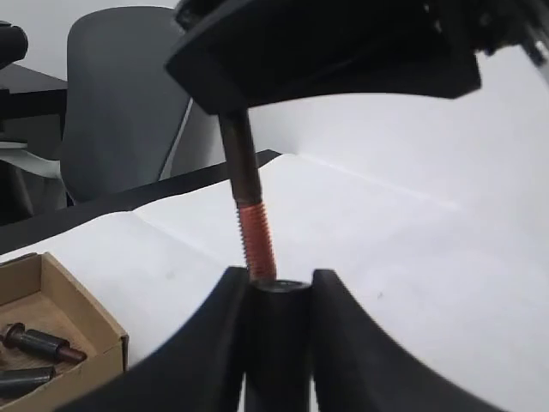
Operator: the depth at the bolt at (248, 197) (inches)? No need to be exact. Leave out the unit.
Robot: 5
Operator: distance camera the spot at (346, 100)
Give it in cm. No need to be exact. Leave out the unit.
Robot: 78
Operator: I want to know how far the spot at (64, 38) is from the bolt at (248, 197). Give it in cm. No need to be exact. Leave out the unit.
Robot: 144
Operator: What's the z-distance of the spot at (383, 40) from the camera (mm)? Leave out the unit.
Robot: 101
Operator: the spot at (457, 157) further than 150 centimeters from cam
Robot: no
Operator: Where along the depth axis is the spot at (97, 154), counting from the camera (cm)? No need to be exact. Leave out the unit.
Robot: 106
